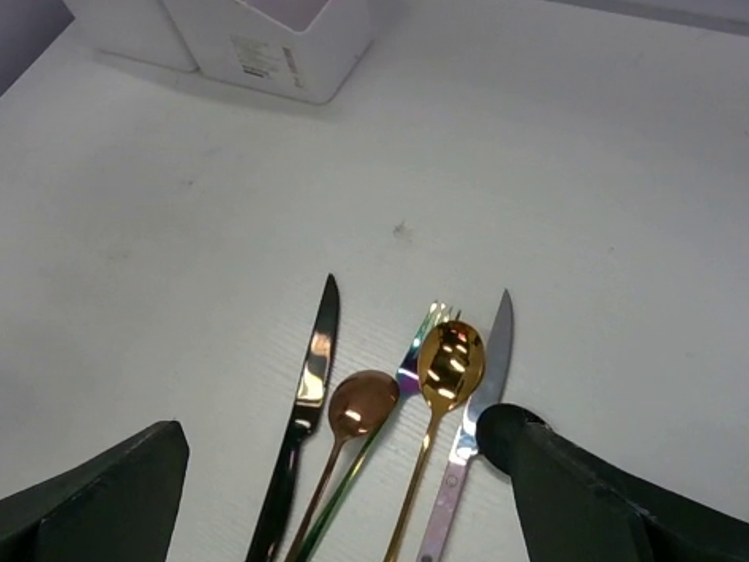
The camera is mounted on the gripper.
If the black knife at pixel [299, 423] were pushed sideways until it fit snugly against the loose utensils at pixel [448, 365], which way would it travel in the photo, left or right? right
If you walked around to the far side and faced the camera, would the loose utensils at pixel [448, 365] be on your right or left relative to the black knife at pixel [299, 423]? left
